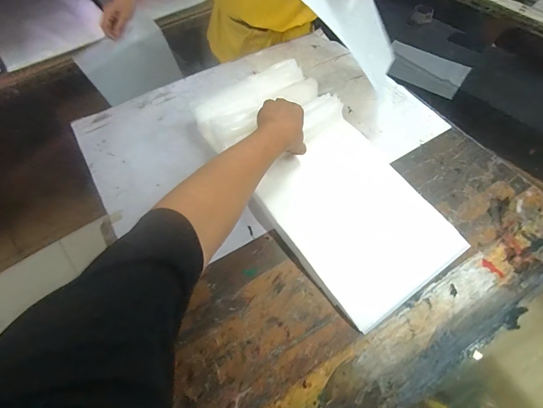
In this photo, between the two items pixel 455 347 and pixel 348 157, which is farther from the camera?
pixel 348 157

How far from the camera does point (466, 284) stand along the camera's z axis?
1.732ft

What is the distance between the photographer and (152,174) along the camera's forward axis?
64.4cm

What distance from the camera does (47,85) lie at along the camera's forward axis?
1135 mm

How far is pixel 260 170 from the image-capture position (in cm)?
44.9

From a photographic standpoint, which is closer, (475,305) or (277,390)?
(277,390)

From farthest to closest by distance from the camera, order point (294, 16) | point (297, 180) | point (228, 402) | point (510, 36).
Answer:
point (510, 36) > point (294, 16) > point (297, 180) > point (228, 402)

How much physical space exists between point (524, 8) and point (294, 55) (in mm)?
655

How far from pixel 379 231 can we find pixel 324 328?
0.683 feet

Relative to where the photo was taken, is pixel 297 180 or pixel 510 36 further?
pixel 510 36

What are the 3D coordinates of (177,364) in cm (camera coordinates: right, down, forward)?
(-13.4, 23.0, 46.7)

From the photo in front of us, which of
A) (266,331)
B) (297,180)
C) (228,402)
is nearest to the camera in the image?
(228,402)

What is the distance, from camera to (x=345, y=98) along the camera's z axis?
2.469ft

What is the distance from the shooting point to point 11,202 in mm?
1458

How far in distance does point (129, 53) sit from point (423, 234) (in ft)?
3.074

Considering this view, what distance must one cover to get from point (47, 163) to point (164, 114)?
1038 mm

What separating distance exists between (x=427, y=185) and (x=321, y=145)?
0.220m

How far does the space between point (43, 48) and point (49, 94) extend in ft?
0.906

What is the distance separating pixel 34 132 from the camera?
4.257 feet

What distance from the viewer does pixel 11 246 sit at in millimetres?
1547

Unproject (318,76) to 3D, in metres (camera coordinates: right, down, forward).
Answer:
(0.114, -0.310, 0.791)

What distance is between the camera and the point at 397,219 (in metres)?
0.604

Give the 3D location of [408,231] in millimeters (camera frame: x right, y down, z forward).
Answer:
(247, 49, 589)
